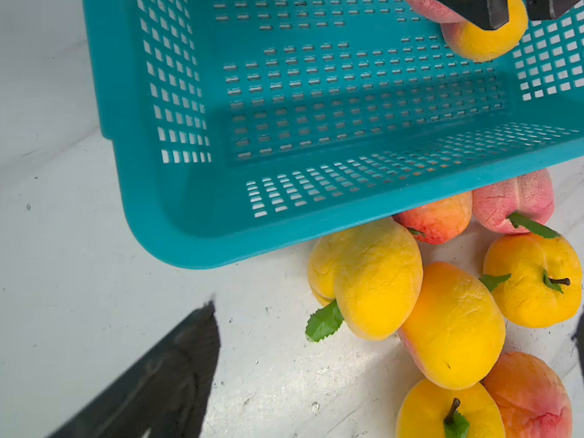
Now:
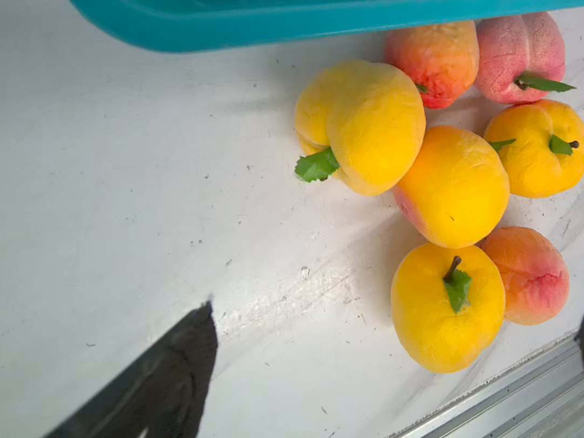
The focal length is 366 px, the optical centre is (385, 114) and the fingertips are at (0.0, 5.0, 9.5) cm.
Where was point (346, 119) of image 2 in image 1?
[350, 284]
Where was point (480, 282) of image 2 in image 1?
[479, 426]
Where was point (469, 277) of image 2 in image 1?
[467, 422]
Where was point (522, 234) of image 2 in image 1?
[524, 364]
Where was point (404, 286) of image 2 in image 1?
[406, 427]
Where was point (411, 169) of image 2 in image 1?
[410, 315]
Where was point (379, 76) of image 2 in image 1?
[379, 239]
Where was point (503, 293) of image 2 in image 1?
[503, 432]
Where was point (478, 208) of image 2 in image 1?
[474, 355]
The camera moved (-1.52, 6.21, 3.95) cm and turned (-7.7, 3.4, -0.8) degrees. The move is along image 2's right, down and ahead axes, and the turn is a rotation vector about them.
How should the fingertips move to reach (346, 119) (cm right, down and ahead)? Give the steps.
Match in image 1: (350, 284)
Lens distortion: small, but non-square pixels can throw off triangulation
Estimated depth ~ 19.0 cm
Right of the camera = (x - centre x) * depth / focal length = (346 - 385) * 19.0 / 366 = -2.0 cm
Down from the camera = (y - centre y) * depth / focal length = (119 - 114) * 19.0 / 366 = 0.3 cm
From the fingertips = (right, down, depth) - fingertips = (-2.0, 0.3, 19.0) - (0.0, 5.0, 9.5) = (-2.0, -4.7, 9.5) cm
Is that point where the fingertips would close? no
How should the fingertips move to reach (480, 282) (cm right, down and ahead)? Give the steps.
Match in image 1: (479, 426)
Lens distortion: small, but non-square pixels can throw off triangulation
Estimated depth ~ 23.8 cm
Right of the camera ~ 6.2 cm
Down from the camera ~ 10.2 cm
From the fingertips = (right, down, depth) - fingertips = (6.2, 10.2, 23.8) - (0.0, 5.0, 9.5) = (6.2, 5.2, 14.3) cm
Is that point where the fingertips would close? no
